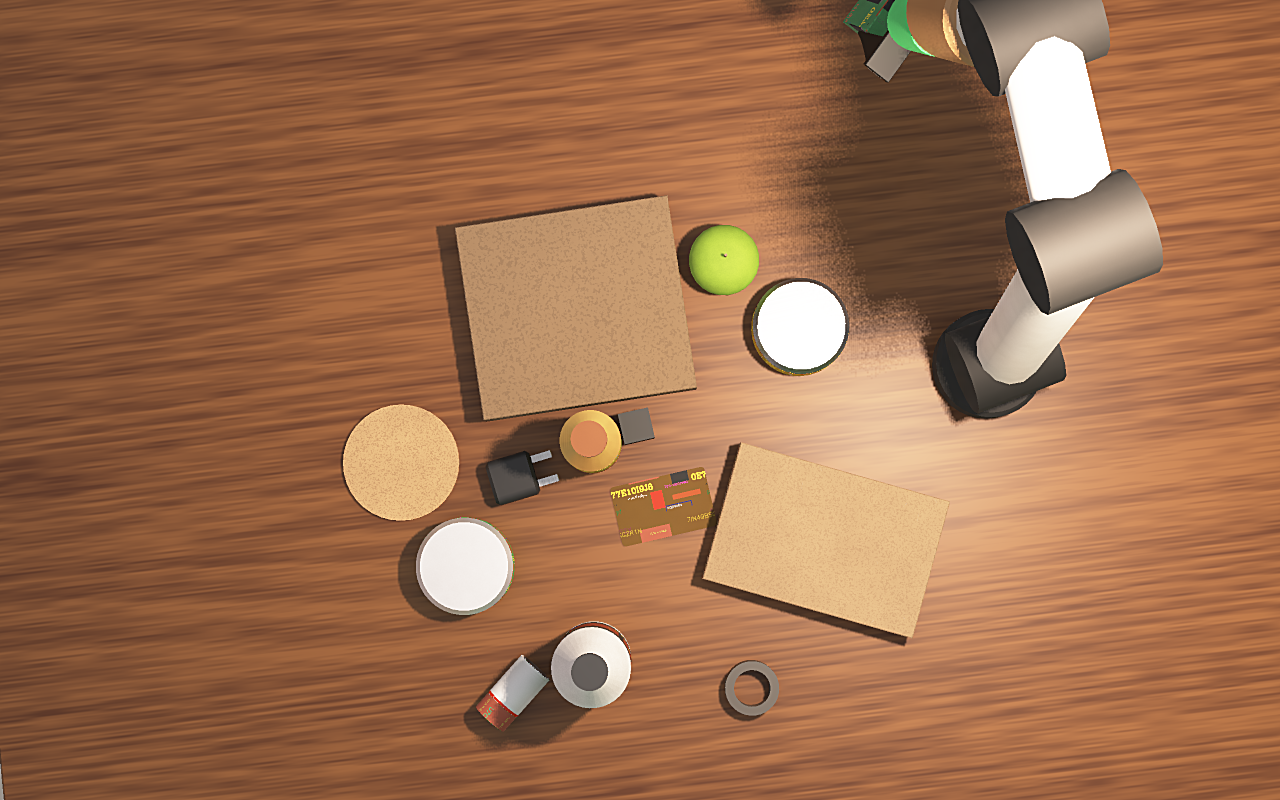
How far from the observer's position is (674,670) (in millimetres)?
1913

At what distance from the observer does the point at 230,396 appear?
1.93 m

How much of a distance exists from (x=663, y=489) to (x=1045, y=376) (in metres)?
0.35

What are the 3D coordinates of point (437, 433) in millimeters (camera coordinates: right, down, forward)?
(-180, 30, 1920)

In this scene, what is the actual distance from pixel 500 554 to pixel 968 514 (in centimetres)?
41.7

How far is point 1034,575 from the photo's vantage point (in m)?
1.92

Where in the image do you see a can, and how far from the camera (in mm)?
(465,566), 1883 mm

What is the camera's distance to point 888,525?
188.7 cm

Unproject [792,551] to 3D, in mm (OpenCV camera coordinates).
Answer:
(133, 132, 1886)

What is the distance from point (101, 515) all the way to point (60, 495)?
0.134 ft

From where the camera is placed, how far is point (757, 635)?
1915 mm

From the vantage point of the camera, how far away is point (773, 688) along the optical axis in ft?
6.21

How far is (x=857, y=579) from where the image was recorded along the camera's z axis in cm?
188.5

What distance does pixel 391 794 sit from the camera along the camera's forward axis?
1.91 meters

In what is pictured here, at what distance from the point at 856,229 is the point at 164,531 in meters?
0.67
